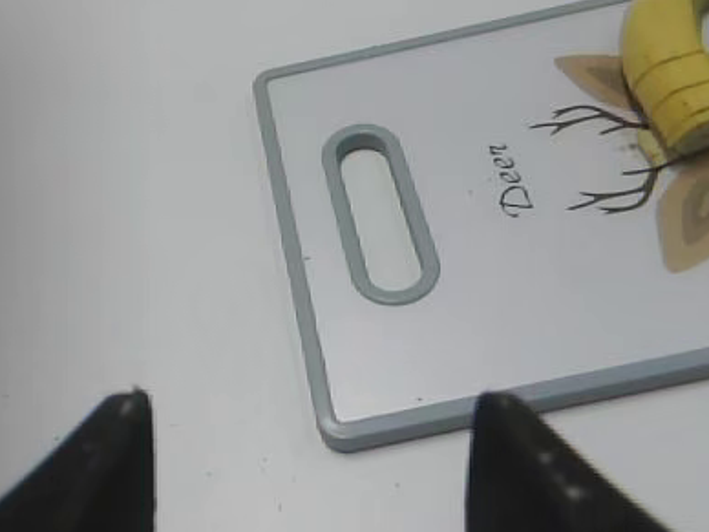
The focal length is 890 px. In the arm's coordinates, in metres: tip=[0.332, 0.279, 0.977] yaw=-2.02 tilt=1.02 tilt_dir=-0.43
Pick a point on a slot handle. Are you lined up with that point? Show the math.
Slot handle: at (379, 214)
Spot straight below the gripper: below the picture
Error right in the picture: about 0.030 m
Error up in the picture: about 0.216 m
Picture right, in the arm's axes = (cos(yaw), sin(yaw)) = (cos(-2.02), sin(-2.02)) = (-0.434, -0.901)
Picture up, in the arm's axes = (-sin(yaw), cos(yaw)) = (0.901, -0.434)
Move = error right * picture right + error up * picture up = 0.030 * (-0.434, -0.901) + 0.216 * (0.901, -0.434) = (0.182, -0.121) m
New position = tip + move = (0.332, 0.279) + (0.182, -0.121) = (0.514, 0.158) m
Distance to move = sqrt(0.182^2 + (-0.121)^2) = 0.219 m
Lined up (within 0.02 m)? 0.219 >= 0.02, so no
